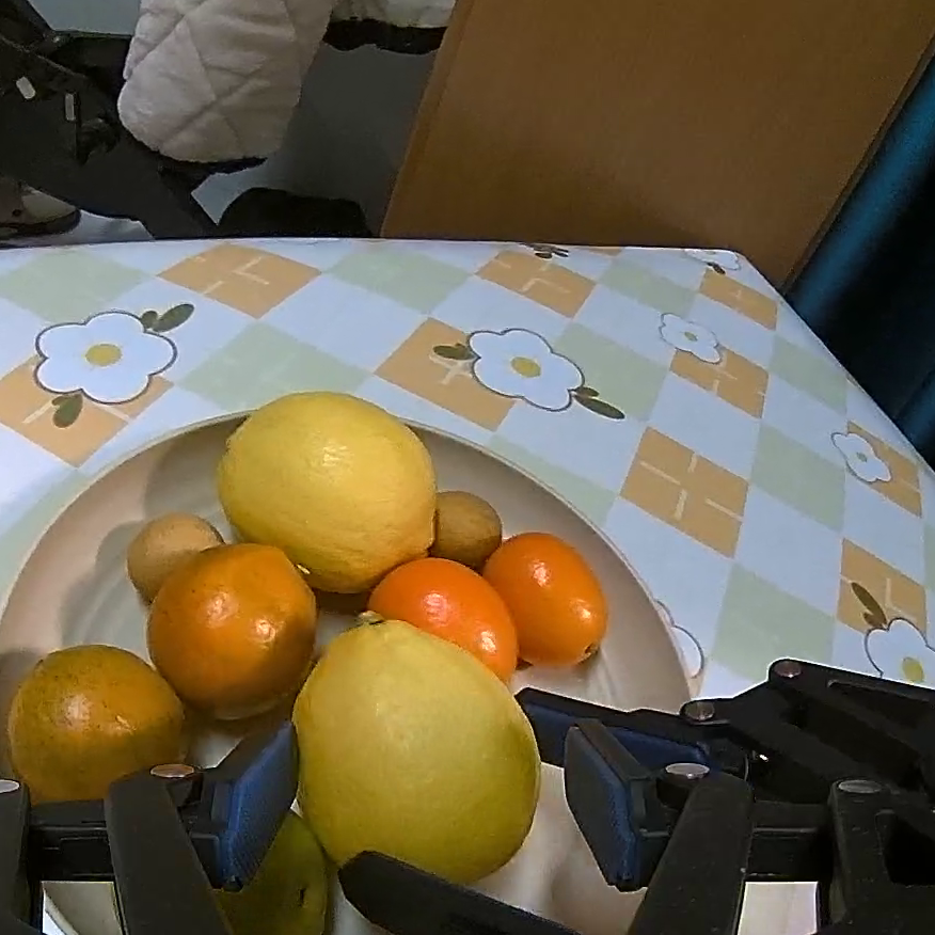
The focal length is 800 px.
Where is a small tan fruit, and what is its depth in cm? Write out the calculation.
Position in the image: (167, 540)
Edges: (130, 577), (202, 518)
Size in the image = √((202 - 130)² + (577 - 518)²) = 93 px
Physical size ≈ 2.6 cm
Distance = focal length × physical size / size in the image = 800 × 2.6 / 93 = 22.4 cm
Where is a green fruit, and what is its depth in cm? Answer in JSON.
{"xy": [279, 916], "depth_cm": 14.4}
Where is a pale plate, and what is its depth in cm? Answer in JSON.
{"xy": [72, 592], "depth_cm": 20.6}
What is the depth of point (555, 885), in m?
0.20
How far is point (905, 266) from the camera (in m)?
0.49
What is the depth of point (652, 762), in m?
0.17
